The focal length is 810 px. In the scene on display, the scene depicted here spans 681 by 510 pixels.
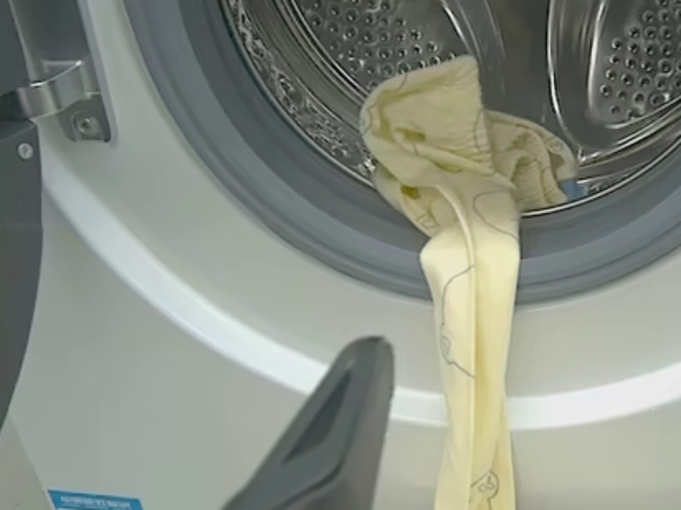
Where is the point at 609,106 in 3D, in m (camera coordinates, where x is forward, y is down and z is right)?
(0.432, -0.083, 0.148)

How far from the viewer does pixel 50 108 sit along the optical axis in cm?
41.8

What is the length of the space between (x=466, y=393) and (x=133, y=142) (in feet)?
0.704

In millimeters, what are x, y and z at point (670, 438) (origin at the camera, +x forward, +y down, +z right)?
(440, 108, 188)

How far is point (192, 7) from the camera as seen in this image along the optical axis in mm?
411

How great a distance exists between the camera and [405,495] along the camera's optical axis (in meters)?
0.515

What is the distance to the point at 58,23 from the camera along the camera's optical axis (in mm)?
418

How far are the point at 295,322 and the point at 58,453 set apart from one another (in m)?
0.197

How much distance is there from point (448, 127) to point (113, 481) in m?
0.321

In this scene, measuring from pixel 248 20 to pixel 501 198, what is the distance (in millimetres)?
168

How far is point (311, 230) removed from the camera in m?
0.453

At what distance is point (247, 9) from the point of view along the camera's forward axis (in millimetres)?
455

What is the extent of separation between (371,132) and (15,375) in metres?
0.229

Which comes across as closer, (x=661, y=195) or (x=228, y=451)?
(x=661, y=195)

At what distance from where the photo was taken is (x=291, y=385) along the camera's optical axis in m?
0.492

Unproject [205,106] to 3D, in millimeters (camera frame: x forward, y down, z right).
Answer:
(427, -74, -64)

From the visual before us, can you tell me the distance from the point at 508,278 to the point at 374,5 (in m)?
0.184

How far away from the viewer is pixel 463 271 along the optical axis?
42.4 cm

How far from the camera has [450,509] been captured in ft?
1.459
